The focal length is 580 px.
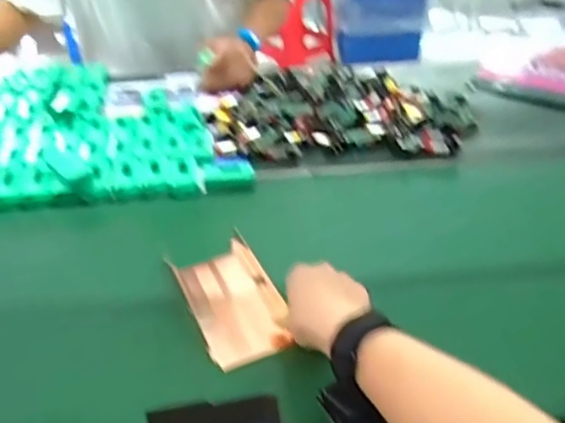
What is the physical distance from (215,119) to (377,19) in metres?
1.73

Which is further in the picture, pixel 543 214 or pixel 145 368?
pixel 543 214

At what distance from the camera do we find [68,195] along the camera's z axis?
72.8cm

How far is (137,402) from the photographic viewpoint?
2.234 feet

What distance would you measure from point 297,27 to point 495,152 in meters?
1.66

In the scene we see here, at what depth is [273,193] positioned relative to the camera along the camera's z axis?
0.77 m

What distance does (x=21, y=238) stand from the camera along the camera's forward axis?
696 millimetres

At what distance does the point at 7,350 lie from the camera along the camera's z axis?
64.7 cm

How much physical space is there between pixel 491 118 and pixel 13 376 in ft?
2.62

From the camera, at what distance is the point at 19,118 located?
84.7 cm

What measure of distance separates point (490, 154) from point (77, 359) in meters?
0.72

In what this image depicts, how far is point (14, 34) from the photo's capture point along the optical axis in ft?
3.50

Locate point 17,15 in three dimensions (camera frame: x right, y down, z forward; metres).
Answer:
(-0.489, -0.361, 1.066)

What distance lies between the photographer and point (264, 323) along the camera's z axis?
0.58 metres

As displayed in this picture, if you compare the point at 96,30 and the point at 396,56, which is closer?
the point at 96,30

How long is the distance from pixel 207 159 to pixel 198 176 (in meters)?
0.04

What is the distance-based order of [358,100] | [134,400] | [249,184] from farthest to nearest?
1. [358,100]
2. [249,184]
3. [134,400]

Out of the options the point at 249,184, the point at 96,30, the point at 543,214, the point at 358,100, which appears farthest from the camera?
the point at 96,30

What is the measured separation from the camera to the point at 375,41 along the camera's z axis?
2.44 meters

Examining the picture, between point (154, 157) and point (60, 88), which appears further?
point (60, 88)

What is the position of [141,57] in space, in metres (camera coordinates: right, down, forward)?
(-0.253, -0.276, 1.038)

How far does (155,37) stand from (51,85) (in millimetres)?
200

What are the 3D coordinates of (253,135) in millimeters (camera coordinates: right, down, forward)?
(-41, -106, 806)
